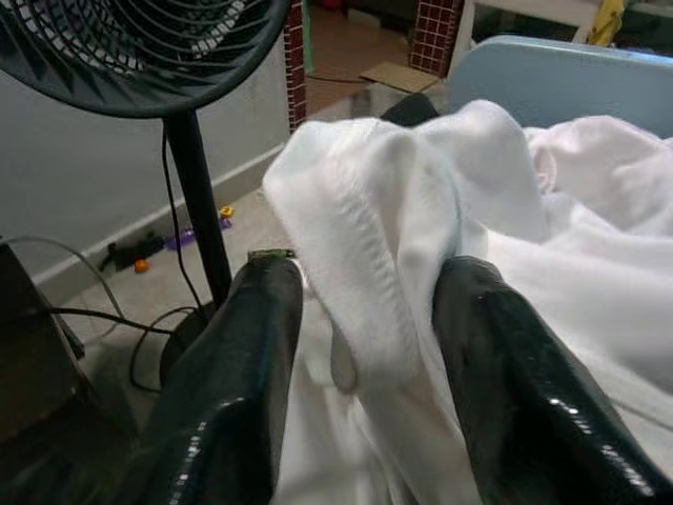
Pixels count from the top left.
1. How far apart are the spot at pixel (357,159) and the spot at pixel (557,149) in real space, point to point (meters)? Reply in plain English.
I get 0.201m.
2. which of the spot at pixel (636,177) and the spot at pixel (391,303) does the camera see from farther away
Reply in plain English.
The more distant is the spot at pixel (636,177).
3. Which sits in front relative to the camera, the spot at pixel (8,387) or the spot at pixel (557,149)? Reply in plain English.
The spot at pixel (557,149) is closest.
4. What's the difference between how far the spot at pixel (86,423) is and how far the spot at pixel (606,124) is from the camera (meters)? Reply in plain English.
It's 0.160m farther away.
